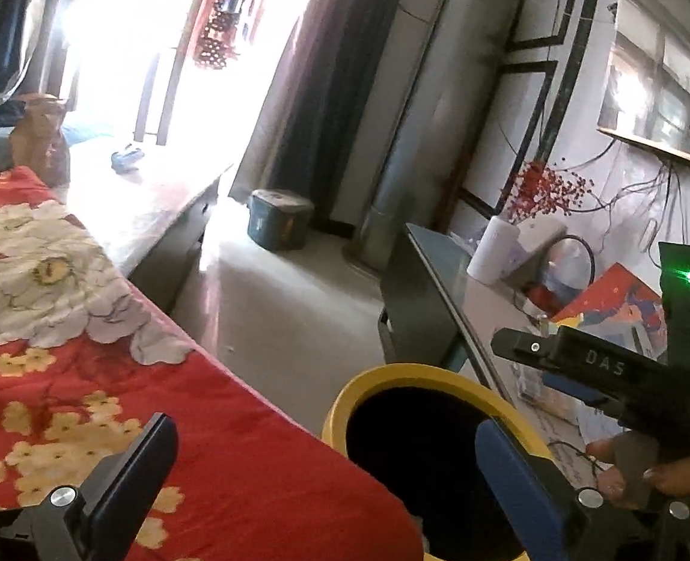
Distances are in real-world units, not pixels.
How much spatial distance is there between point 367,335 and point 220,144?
186.4 cm

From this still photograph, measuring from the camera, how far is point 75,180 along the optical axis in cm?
84.8

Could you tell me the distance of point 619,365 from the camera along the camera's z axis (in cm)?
14.0

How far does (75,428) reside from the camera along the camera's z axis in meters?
0.15

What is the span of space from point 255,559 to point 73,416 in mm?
128

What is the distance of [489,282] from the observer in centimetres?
104.0

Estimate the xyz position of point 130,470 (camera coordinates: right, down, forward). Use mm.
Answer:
(-52, 45, 69)

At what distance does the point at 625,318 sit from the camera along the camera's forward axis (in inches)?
26.55

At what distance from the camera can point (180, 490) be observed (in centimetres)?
14.9

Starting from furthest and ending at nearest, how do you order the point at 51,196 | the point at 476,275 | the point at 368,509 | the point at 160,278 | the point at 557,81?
1. the point at 557,81
2. the point at 476,275
3. the point at 160,278
4. the point at 51,196
5. the point at 368,509

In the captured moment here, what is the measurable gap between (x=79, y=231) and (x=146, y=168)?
3.098 feet

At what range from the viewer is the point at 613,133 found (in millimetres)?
782

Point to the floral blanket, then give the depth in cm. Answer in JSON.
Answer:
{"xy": [222, 440], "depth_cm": 18.6}

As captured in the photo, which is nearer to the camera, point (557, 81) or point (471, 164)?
point (557, 81)

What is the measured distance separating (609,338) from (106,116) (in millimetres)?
2703

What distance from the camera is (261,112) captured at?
5.923 ft

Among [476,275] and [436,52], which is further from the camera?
[436,52]

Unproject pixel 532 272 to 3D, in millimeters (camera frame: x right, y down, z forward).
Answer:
(603, -38, 1084)
